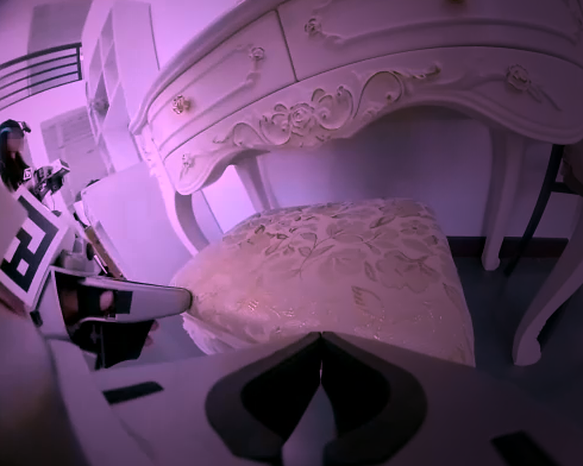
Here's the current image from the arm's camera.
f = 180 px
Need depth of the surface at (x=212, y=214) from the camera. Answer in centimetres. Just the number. 121.3
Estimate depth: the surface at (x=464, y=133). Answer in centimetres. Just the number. 37.9
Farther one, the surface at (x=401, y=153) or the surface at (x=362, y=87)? surface at (x=401, y=153)
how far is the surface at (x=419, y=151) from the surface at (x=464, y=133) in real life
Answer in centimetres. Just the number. 16.7
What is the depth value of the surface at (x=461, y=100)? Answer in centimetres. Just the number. 11.3
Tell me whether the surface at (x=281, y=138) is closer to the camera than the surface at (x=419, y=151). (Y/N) Y
